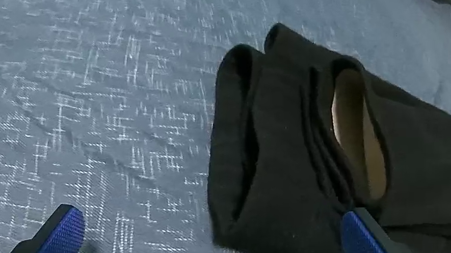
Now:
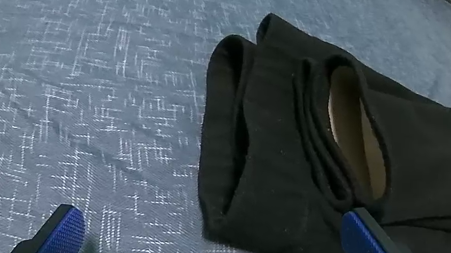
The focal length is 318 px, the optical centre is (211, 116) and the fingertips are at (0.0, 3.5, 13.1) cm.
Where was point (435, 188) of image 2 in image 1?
[439, 194]
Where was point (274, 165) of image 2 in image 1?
[283, 172]
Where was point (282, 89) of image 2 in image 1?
[290, 97]
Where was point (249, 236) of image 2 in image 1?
[260, 243]
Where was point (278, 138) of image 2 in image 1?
[286, 145]
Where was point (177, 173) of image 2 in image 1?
[188, 181]
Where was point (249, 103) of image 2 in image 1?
[258, 111]
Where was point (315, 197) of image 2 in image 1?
[321, 203]
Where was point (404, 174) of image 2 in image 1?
[407, 179]
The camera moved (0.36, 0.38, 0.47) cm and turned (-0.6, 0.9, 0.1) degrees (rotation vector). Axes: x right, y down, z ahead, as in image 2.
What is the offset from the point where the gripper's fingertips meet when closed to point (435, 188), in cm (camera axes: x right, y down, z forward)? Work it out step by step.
Match in image 1: (439, 194)
Lens distortion: too large to triangulate
Depth ≈ 23.3 cm
Right of the camera ≈ 20.6 cm
Down from the camera ≈ 6.6 cm
Offset = (right, down, depth) − fingertips = (20.6, 6.6, 23.3) − (0.0, 3.5, 13.1) = (20.6, 3.1, 10.2) cm
Is that point where the fingertips would close? no
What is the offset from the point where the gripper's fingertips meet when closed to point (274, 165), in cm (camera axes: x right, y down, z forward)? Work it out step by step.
Match in image 1: (283, 172)
Lens distortion: small
Corrected for the turn = (283, 172) rotated by (0.6, -0.9, -0.1) degrees = (278, 168)
Disparity in x = 278 − 274 = 4 px, too small to triangulate
Depth ≈ 18.2 cm
Right of the camera = (x − centre x) × depth / focal length = (274 − 211) × 18.2 / 318 = 3.6 cm
Down from the camera = (y − centre y) × depth / focal length = (165 − 116) × 18.2 / 318 = 2.8 cm
Offset = (right, down, depth) − fingertips = (3.6, 2.8, 18.2) − (0.0, 3.5, 13.1) = (3.6, -0.7, 5.1) cm
Is that point where the fingertips would close? no
